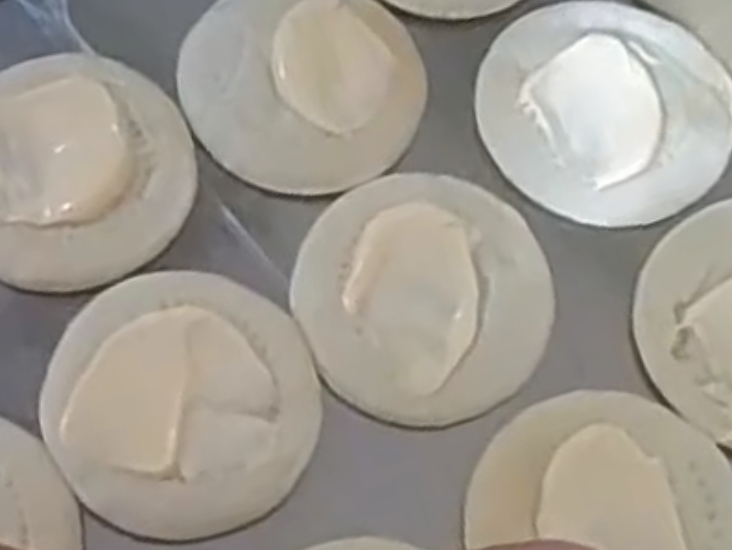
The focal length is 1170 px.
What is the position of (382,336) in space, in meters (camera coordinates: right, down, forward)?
(0.009, 0.034, 0.656)

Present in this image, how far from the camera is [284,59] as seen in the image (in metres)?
0.702

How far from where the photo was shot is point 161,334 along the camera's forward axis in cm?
64.0

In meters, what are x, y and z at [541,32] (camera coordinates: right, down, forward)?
(0.108, -0.150, 0.734)

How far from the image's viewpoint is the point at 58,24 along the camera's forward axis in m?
0.738

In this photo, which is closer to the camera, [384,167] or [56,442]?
[56,442]

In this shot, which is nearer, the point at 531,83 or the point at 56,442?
the point at 56,442

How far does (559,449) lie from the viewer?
0.643m

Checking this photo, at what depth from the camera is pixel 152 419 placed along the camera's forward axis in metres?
0.623

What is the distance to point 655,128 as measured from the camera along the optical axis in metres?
0.720

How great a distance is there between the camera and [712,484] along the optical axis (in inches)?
25.18

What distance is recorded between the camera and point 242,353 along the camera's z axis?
64.3 cm

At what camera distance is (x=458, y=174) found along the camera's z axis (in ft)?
2.353

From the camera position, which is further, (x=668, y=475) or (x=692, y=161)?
(x=692, y=161)

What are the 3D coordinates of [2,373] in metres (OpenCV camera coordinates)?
(-0.201, 0.055, 0.637)

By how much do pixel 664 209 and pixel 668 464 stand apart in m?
0.156

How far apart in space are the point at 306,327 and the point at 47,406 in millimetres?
150

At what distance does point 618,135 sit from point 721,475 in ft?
0.686

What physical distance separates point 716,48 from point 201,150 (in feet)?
1.053

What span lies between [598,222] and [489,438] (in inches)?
5.80

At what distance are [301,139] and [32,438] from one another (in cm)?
23.1
